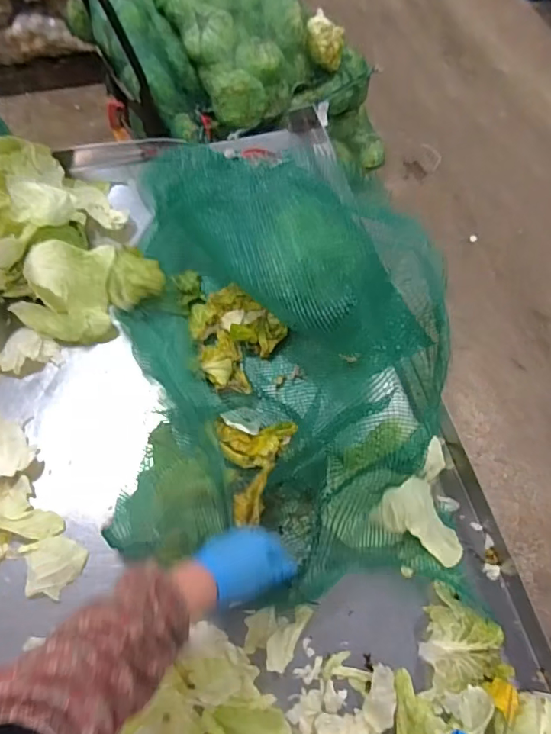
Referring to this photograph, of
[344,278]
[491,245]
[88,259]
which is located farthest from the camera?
[491,245]

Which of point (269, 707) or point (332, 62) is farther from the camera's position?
point (332, 62)

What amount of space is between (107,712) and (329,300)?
1.739 ft

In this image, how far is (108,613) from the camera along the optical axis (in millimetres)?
378

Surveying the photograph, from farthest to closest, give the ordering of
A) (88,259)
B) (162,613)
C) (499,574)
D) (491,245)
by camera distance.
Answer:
(491,245), (88,259), (499,574), (162,613)

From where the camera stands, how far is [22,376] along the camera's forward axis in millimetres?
729

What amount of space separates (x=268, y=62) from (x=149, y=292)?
132.5cm

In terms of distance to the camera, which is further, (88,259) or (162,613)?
(88,259)

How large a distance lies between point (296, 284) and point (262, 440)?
0.221m

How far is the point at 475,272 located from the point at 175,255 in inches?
62.06

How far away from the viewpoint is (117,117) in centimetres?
226.9

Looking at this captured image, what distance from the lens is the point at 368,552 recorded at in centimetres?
56.0

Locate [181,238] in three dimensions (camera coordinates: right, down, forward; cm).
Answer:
(-16.3, -21.0, 85.5)

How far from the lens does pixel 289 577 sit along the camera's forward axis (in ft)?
1.715

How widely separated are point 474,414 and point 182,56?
156.5cm

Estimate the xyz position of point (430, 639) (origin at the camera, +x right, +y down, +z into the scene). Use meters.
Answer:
(0.177, 0.313, 0.520)

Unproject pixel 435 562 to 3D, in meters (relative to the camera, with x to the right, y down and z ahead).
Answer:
(0.192, 0.239, 0.563)

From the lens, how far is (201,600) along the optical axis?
43.5cm

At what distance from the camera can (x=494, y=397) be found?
165.2 centimetres

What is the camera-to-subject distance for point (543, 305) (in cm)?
200.6

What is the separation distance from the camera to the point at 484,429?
1634 millimetres

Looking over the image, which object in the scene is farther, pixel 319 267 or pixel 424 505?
pixel 319 267

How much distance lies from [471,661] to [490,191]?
2.294 m
